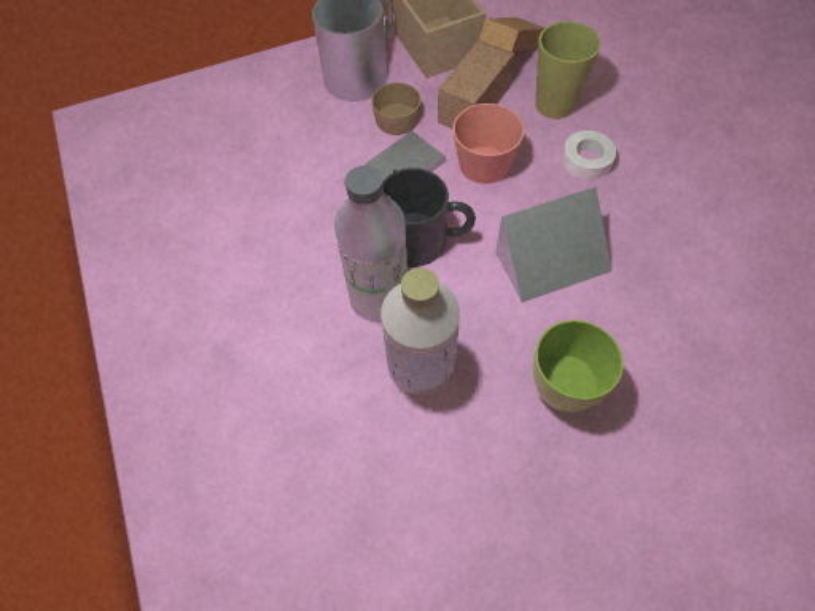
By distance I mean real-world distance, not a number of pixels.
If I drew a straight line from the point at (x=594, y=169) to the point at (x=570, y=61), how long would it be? 12 centimeters
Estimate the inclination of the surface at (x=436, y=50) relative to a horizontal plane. 90 degrees
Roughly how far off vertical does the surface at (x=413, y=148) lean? 90 degrees
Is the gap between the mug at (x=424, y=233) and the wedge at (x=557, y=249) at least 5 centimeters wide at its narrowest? No
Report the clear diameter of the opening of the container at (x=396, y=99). 6 centimeters
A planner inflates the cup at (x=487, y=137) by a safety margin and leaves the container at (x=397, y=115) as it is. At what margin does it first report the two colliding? 6 centimeters
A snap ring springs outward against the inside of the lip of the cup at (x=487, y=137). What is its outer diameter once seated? 7 centimeters
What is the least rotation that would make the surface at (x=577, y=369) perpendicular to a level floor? 89 degrees
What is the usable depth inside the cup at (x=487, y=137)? 6 centimeters
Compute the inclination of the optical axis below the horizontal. 61 degrees
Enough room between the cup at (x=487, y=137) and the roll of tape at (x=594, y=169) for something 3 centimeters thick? Yes
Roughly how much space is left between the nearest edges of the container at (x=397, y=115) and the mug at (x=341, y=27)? 2 centimeters
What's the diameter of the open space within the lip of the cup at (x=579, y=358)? 7 centimeters
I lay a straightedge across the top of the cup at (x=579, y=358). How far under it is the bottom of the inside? 6 centimeters
